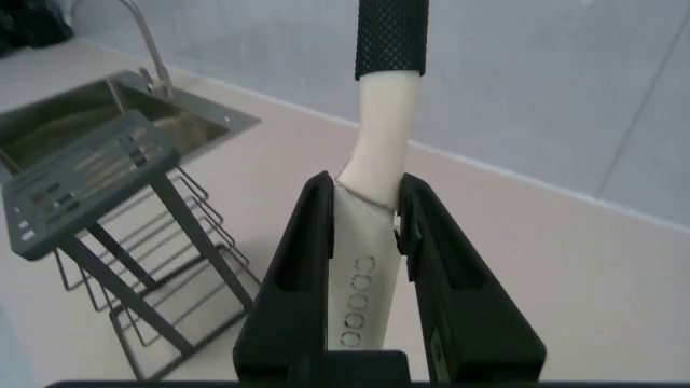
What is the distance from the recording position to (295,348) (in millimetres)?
64

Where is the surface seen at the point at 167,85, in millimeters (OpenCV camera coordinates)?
(-451, -280, 904)

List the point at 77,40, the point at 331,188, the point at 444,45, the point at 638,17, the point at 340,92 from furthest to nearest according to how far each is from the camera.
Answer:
the point at 77,40
the point at 340,92
the point at 444,45
the point at 638,17
the point at 331,188

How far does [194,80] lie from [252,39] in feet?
1.005

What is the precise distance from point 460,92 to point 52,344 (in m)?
0.617

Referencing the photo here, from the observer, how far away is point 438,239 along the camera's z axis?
0.096 m

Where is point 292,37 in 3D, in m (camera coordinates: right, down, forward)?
(-0.099, -0.311, 0.695)

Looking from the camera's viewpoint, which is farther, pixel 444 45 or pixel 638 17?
pixel 444 45

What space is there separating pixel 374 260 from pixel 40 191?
272 millimetres

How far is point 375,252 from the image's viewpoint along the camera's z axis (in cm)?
12.1

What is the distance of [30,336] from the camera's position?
0.398 meters

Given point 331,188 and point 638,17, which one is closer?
point 331,188

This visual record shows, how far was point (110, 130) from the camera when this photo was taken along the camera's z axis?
0.300m

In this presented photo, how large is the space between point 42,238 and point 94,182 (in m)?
0.048

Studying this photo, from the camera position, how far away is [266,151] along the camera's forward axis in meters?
0.643

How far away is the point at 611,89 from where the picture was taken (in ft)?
1.362

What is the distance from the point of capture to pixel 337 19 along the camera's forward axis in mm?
608

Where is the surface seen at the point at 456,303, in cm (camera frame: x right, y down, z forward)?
(2.4, 2.3, 7.5)

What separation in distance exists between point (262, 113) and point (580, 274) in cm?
63.8

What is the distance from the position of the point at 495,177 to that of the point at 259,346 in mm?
511

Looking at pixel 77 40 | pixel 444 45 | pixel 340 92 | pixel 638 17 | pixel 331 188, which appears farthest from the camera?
pixel 77 40

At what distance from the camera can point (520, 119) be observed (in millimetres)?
504

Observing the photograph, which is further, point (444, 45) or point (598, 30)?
point (444, 45)
